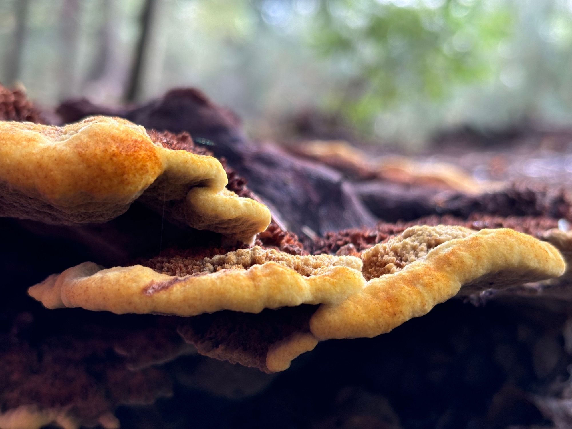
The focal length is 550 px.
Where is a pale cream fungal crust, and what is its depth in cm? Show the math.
Pixel: (317, 281)
Endpoints: (36, 297), (561, 265)
Apparent span = sqrt((561 - 36)**2 + (297 - 265)**2) = 526 px
Actual span ~ 14.0 cm
Distance from the camera = focal length * actual span / apparent span = 550 * 14.0 / 526 = 14.6 cm
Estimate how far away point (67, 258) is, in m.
0.185
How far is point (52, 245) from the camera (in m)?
0.185
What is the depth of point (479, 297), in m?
0.189
